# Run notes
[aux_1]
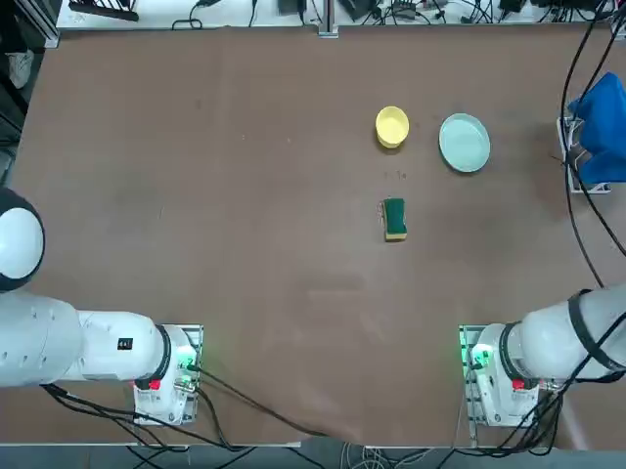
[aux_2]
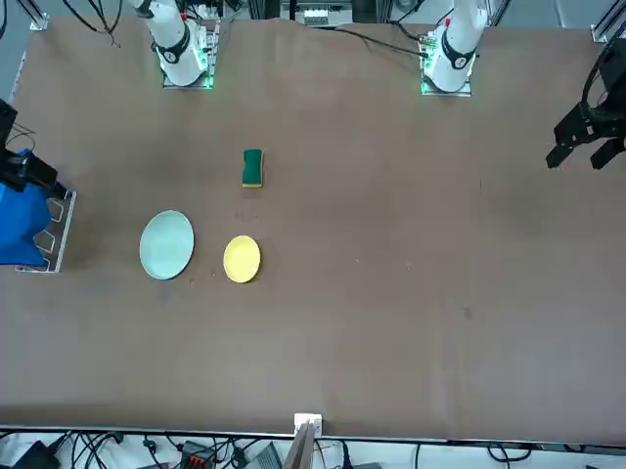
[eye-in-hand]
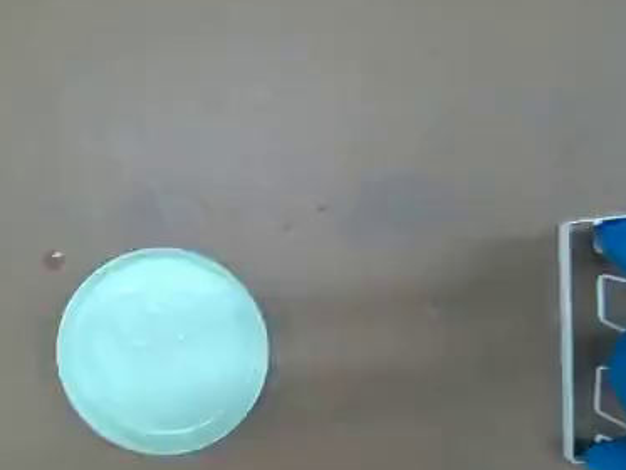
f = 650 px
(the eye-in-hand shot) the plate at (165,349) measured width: 7 in
